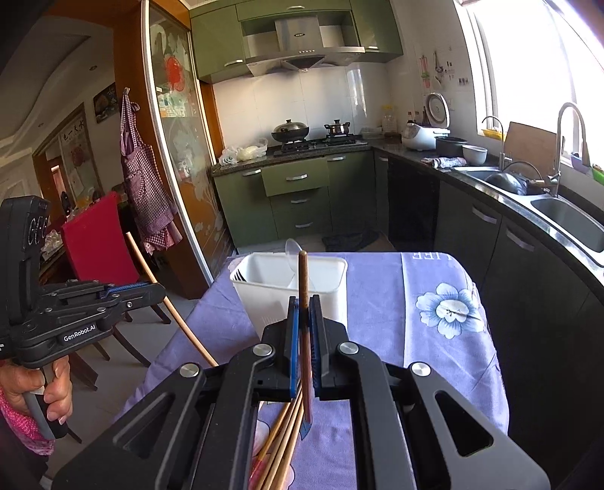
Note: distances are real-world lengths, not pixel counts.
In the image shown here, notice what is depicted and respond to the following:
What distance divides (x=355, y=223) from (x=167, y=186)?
4.929 ft

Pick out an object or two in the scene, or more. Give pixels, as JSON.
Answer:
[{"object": "clear plastic spoon", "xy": [295, 251]}]

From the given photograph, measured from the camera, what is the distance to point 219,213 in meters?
1.85

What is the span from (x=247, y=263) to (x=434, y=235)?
3.412 feet

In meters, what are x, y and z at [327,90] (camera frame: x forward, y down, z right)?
(1.863, -1.534, 0.266)

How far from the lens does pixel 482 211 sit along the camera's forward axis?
2.076 ft

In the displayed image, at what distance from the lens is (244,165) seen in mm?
1662

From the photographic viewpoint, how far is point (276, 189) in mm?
1670

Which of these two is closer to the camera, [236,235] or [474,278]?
[474,278]

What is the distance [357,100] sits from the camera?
6.302 feet

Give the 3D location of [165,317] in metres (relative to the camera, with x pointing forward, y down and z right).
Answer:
(1.416, 0.495, -0.963)

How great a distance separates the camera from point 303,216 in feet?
6.29

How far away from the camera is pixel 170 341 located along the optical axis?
40.3 cm

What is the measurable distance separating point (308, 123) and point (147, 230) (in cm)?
171.2

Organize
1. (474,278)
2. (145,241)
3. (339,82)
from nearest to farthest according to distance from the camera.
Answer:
(474,278) < (145,241) < (339,82)

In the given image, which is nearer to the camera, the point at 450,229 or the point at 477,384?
the point at 477,384

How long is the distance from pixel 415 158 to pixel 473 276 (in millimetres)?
703

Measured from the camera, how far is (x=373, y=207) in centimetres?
190.4
